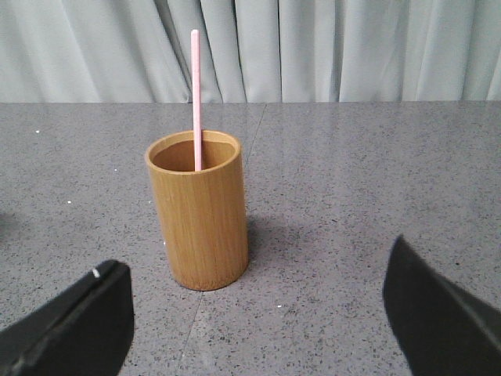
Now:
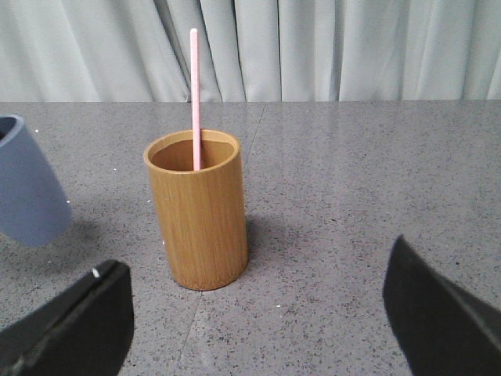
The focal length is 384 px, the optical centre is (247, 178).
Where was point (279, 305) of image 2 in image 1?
[279, 306]
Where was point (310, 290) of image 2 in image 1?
[310, 290]
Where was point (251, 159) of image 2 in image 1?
[252, 160]
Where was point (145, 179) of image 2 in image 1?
[145, 180]
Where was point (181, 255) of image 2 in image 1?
[182, 256]
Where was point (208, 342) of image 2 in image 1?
[209, 342]
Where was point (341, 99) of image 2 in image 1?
[341, 100]
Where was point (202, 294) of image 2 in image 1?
[203, 294]
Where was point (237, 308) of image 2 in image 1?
[238, 308]
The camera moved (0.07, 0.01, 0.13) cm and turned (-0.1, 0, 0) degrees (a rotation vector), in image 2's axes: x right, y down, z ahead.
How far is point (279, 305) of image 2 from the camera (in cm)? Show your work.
Same point in image 1: (279, 306)
Lens distortion: small
With the camera's turn undone = (279, 306) rotated by (0.1, 0, 0) degrees = (279, 305)
Parallax in x = 279 - 279 = 0 px, too small to triangulate
Estimated depth ≈ 34.2 cm
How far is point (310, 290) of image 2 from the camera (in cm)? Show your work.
Same point in image 1: (310, 290)
Lens distortion: small
With the camera's turn undone = (310, 290) rotated by (0.1, 0, 0) degrees = (310, 289)
Parallax in y = 289 - 290 = -1 px, too small to triangulate
Estimated depth ≈ 35.5 cm
